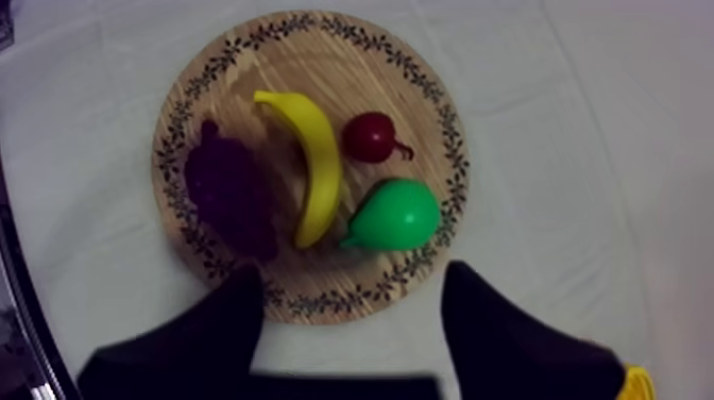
Tell me the distance from the viewpoint to the small red fruit seen at (370, 136). Give it in mm.
=> 355
If I'm looking through this camera, how far away is the spot at pixel (686, 132)? Give it in mm.
=> 401
What distance is the spot at pixel (252, 177) from the camera at? Give it in mm.
=> 321
How far away from the viewer does the spot at pixel (326, 38) sit? Give it in mm.
=> 389
Give the depth of the spot at pixel (57, 178) relative to the camera. Give it in mm.
=> 303
